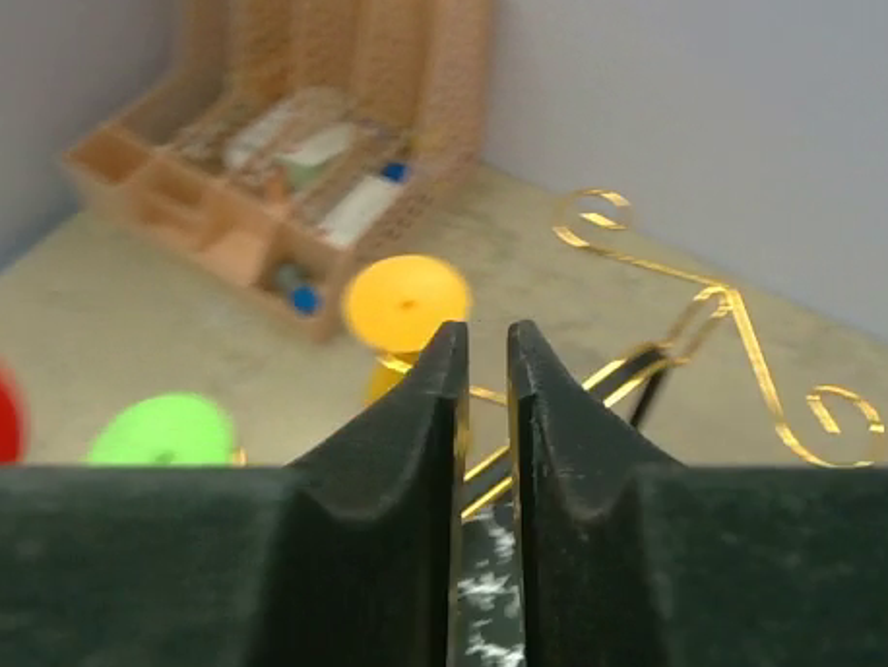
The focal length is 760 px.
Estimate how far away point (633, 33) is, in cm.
73.2
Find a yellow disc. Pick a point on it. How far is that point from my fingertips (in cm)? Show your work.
Where the fingertips would meet: pixel (488, 335), depth ≈ 15.0 cm
Yellow disc: pixel (400, 297), depth ≈ 47.3 cm
Forward = object depth − fingertip depth = 47.3 − 15.0 = 32.3 cm
Right of the fingertips ≈ -5.7 cm
Down from the fingertips ≈ 1.1 cm
Total distance = √(forward² + right² + down²) = √(32.3² + (-5.7)² + 1.1²) = 32.8 cm
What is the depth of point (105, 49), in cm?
84.2
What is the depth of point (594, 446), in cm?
8.6
